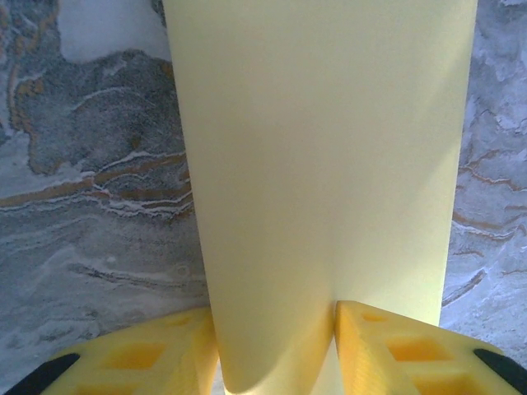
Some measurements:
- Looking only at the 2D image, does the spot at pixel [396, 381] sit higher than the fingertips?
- No.
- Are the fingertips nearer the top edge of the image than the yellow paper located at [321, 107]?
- No.
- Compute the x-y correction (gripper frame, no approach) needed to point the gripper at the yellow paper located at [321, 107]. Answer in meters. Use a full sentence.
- It's 0.01 m to the right and 0.06 m up in the gripper's frame.
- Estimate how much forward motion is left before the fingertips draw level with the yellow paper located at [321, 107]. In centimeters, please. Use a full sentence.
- In the gripper's forward direction, the gap from the tips to the yellow paper located at [321, 107] measures 1 cm.
